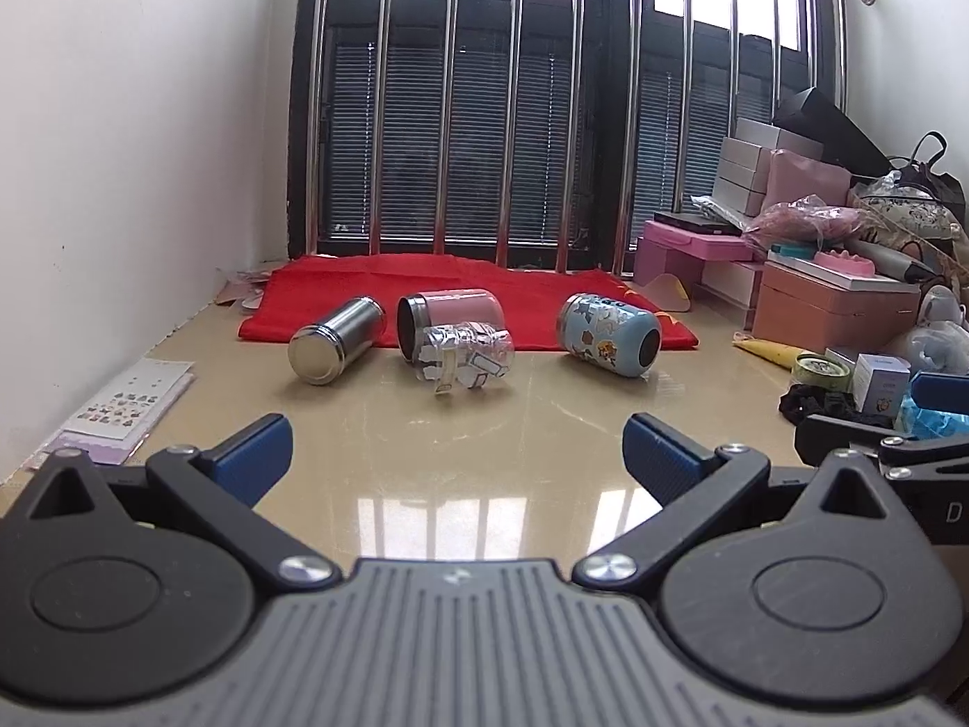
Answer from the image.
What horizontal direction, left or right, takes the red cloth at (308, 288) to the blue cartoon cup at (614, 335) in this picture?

right

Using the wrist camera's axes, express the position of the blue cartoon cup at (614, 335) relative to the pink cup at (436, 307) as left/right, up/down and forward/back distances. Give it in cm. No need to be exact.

right: 20 centimetres, down: 3 centimetres, back: 2 centimetres

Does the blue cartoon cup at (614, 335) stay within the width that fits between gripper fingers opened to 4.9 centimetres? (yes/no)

no

